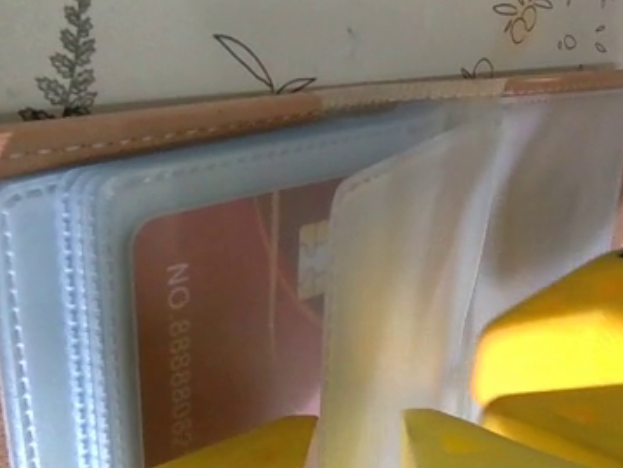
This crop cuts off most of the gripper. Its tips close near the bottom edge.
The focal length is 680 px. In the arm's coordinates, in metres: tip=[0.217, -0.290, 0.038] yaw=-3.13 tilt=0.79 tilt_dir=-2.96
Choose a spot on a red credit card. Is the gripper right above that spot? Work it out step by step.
Red credit card: at (223, 320)
Spot straight below the gripper: (309, 411)
Offset right in the picture: about -0.014 m
Offset up in the picture: about 0.021 m
Picture right, in the arm's axes = (cos(yaw), sin(yaw)) = (cos(-3.13), sin(-3.13)) = (-1.000, -0.012)
Picture up, in the arm's axes = (-sin(yaw), cos(yaw)) = (0.012, -1.000)
Move = offset right * picture right + offset up * picture up = -0.014 * (-1.000, -0.012) + 0.021 * (0.012, -1.000) = (0.014, -0.021) m
New position = tip + move = (0.217, -0.290) + (0.014, -0.021) = (0.231, -0.311) m
Distance to move = sqrt(0.014^2 + (-0.021)^2) = 0.025 m
Lined up (within 0.02 m)? 0.025 >= 0.02, so no
